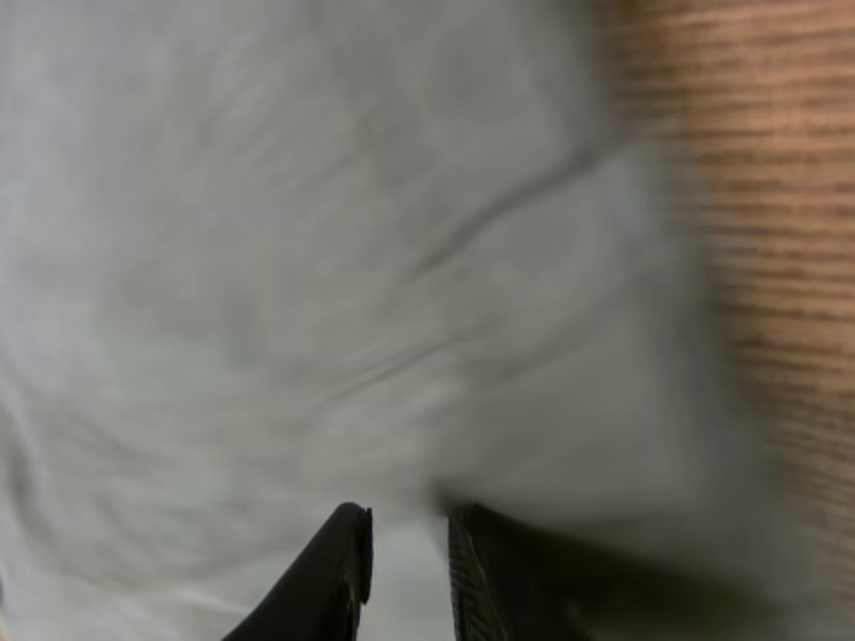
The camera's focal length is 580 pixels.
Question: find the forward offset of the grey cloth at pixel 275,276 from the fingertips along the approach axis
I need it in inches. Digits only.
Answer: 2.1

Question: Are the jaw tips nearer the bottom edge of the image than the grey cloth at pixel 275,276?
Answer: yes

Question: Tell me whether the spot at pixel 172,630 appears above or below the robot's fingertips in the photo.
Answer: below

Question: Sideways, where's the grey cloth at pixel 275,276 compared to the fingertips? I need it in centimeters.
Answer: 3.1 to the left

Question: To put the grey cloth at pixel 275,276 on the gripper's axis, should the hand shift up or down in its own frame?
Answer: up

